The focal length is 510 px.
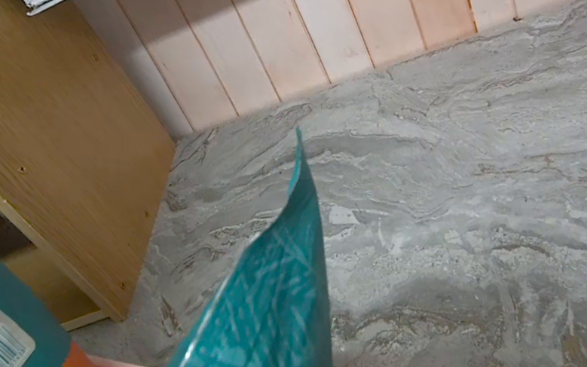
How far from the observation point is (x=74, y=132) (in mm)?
516

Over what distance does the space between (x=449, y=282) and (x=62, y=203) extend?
0.345 metres

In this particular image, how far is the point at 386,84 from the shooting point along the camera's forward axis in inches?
23.53

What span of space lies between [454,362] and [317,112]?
348mm

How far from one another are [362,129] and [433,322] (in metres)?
0.239

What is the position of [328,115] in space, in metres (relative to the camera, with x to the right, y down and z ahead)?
(0.044, -0.079, 0.607)

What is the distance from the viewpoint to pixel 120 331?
51.9 cm

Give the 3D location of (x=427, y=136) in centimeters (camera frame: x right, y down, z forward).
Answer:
(13.6, -4.5, 50.2)

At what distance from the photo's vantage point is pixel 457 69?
1.819 feet

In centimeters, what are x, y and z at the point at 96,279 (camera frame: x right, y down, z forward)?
(-18.2, 8.1, 49.8)

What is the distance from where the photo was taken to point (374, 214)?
465 mm

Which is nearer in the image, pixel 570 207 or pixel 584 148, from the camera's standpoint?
pixel 570 207

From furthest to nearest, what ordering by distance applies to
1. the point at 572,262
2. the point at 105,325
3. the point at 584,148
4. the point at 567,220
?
the point at 105,325, the point at 584,148, the point at 567,220, the point at 572,262

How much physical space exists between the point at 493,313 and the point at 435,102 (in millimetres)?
243

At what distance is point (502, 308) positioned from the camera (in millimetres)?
355

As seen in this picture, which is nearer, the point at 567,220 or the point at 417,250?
the point at 567,220

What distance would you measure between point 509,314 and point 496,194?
0.339 ft

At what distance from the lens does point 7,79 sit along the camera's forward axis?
452mm

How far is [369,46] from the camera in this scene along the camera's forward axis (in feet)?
2.054

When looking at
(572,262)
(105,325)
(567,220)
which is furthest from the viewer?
(105,325)

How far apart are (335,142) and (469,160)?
16.1 cm

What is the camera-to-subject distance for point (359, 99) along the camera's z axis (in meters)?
0.600

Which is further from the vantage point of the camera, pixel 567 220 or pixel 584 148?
pixel 584 148
